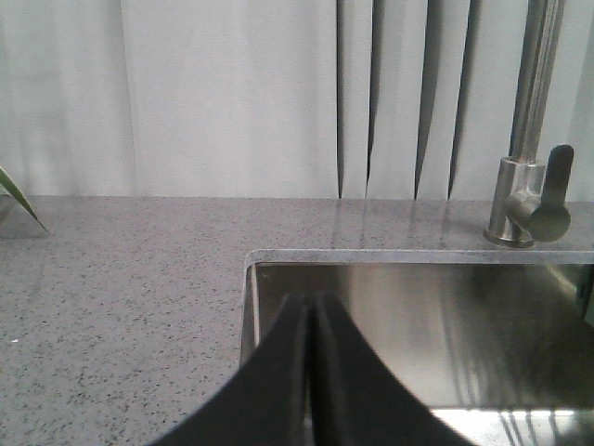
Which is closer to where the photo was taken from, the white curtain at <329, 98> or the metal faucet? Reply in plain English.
For the white curtain at <329, 98> versus the metal faucet, closer to the camera is the metal faucet.

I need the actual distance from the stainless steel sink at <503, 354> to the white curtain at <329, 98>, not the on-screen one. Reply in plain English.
Taking depth into account, the stainless steel sink at <503, 354> and the white curtain at <329, 98> are 36.9 centimetres apart.

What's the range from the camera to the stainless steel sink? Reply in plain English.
In camera coordinates, the stainless steel sink has a depth of 51.7 centimetres.

